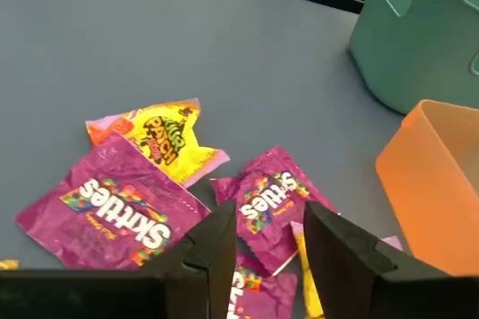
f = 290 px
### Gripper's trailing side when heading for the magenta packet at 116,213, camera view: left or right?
Right

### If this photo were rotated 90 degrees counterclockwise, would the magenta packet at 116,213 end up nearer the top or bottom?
Bottom

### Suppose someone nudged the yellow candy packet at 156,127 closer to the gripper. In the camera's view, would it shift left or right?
Right

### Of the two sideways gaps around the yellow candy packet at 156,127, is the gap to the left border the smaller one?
Yes

